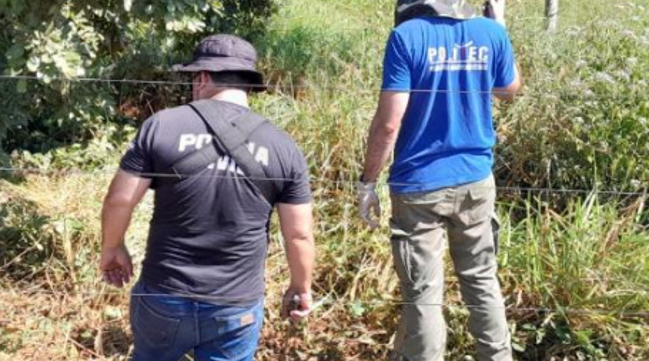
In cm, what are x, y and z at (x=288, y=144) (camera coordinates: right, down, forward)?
(-12, -12, 344)

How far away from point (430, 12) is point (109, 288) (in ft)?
7.31

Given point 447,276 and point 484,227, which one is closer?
point 484,227

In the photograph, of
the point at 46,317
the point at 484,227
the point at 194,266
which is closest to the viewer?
the point at 194,266

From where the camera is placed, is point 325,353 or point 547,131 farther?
point 547,131

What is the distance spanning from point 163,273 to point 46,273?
2.07m

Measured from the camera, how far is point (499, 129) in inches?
232

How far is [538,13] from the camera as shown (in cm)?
906

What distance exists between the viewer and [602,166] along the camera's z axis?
546 centimetres

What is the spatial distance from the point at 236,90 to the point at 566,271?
2079 mm

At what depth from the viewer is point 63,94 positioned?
18.7ft

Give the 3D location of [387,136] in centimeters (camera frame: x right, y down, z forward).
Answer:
(25, -17, 397)

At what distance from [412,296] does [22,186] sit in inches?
116

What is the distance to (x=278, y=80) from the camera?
724 centimetres

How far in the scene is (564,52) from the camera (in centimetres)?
675

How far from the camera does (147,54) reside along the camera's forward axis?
782cm

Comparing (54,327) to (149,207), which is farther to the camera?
(149,207)

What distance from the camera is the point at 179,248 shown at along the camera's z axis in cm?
340

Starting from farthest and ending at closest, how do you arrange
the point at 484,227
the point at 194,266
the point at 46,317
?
the point at 46,317
the point at 484,227
the point at 194,266

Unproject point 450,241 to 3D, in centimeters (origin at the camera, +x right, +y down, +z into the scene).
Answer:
(53, 26, 424)

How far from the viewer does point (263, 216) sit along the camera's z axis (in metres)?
3.48

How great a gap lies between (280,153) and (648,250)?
7.57 ft

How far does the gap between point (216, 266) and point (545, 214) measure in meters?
2.51
